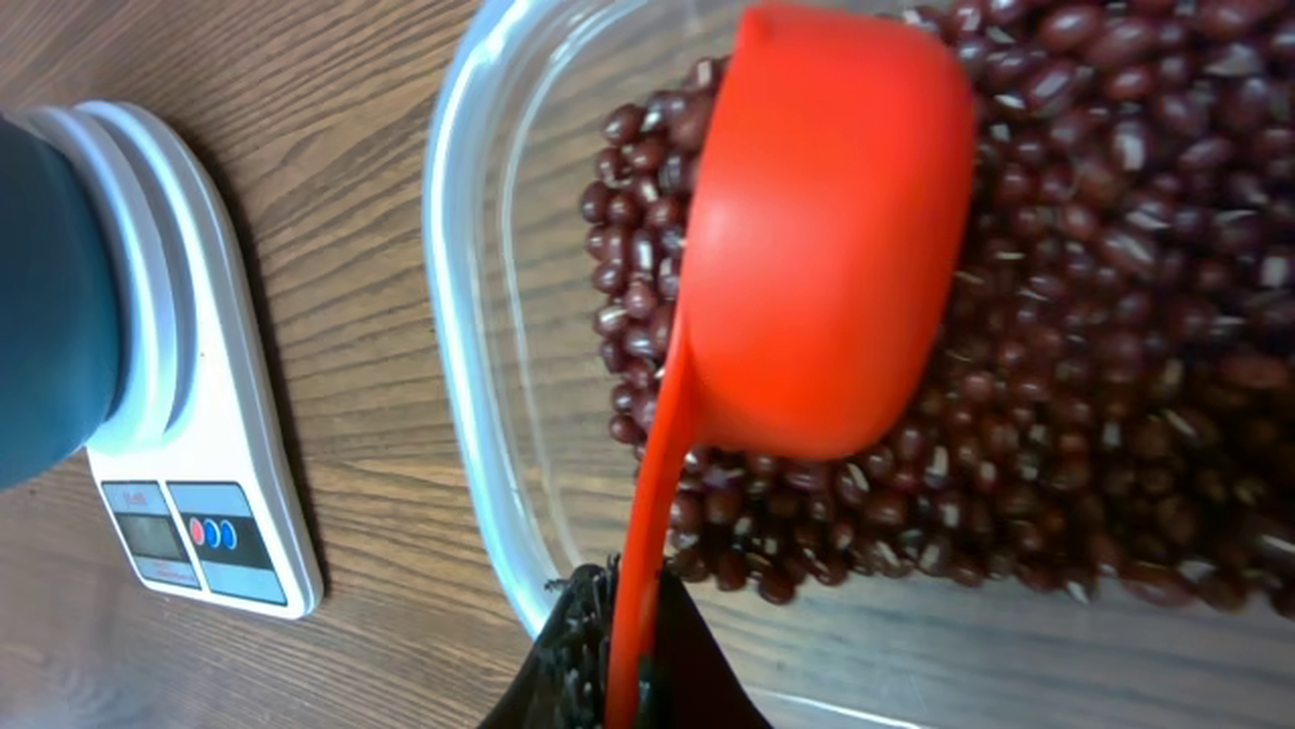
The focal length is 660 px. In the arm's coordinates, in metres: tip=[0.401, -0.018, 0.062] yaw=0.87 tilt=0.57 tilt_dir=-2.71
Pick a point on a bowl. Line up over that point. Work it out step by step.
Bowl: at (915, 651)
Spot straight below the gripper: (707, 541)
Gap right in the image ≈ 0.030 m
Gap up in the image ≈ -0.039 m
Image right, in the arm's axes = (cos(yaw), sin(yaw)) = (cos(0.87), sin(0.87)) = (0.645, 0.764)
Image up, in the arm's axes = (-sin(yaw), cos(yaw)) = (-0.764, 0.645)
Move = gap right × image right + gap up × image up = 0.030 × (0.645, 0.764) + (-0.039) × (-0.764, 0.645) = (0.049, -0.002) m
Target = tip + move = (0.401, -0.018) + (0.049, -0.002) = (0.450, -0.020) m
Length of the move = √(0.049² + (-0.002)²) = 0.049 m
Lined up before the move (within 0.02 m)? 0.049 ≥ 0.02, so no
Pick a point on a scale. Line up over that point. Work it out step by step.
Scale: at (187, 444)
Spot straight below the gripper: (707, 541)
Gap right in the image ≈ -0.246 m
Gap up in the image ≈ -0.033 m (measured in the arm's xy plane; from this camera angle, the point appears above the landing spot)
Image right, in the arm's axes = (cos(yaw), sin(yaw)) = (cos(0.87), sin(0.87)) = (0.645, 0.764)
Image up, in the arm's axes = (-sin(yaw), cos(yaw)) = (-0.764, 0.645)
Move = gap right × image right + gap up × image up = -0.246 × (0.645, 0.764) + (-0.033) × (-0.764, 0.645) = (-0.133, -0.209) m
Target = tip + move = (0.401, -0.018) + (-0.133, -0.209) = (0.268, -0.227) m
Length of the move = √((-0.133)² + (-0.209)²) = 0.248 m
Lined up before the move (within 0.02 m)? 0.248 ≥ 0.02, so no
